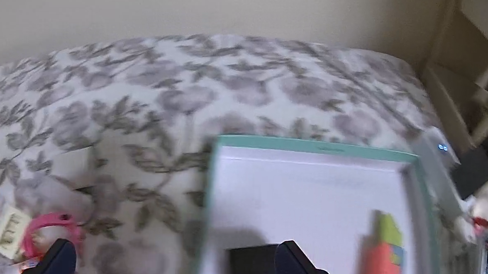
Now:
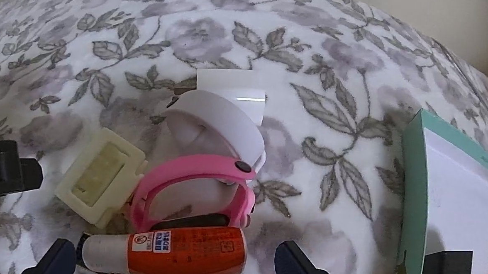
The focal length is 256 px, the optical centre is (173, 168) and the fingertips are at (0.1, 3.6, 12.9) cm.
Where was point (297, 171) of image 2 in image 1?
[121, 209]
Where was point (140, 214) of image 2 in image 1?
[28, 250]
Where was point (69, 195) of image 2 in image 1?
out of view
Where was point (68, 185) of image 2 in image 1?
out of view
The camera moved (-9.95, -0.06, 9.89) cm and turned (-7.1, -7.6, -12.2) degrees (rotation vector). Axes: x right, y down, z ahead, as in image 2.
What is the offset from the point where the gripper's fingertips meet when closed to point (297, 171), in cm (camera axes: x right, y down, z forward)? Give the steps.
Same point in image 1: (121, 209)
Lens distortion: too large to triangulate
Depth by eye ≈ 14.7 cm
Right of the camera ≈ 7.8 cm
Down from the camera ≈ 0.2 cm
Offset = (right, down, depth) - fingertips = (7.8, 0.2, 14.7) - (0.1, 3.6, 12.9) = (7.7, -3.4, 1.8) cm
Would closing now pinch that exact spot? no
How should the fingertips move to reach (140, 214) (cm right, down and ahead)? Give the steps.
Same point in image 1: (28, 250)
Lens distortion: too large to triangulate
Depth by eye ≈ 12.2 cm
Right of the camera = (x - centre x) × depth / focal length = (140 - 173) × 12.2 / 256 = -1.6 cm
Down from the camera = (y - centre y) × depth / focal length = (214 - 168) × 12.2 / 256 = 2.2 cm
Offset = (right, down, depth) - fingertips = (-1.6, 2.2, 12.2) - (0.1, 3.6, 12.9) = (-1.7, -1.4, -0.7) cm
Would closing now pinch that exact spot? maybe
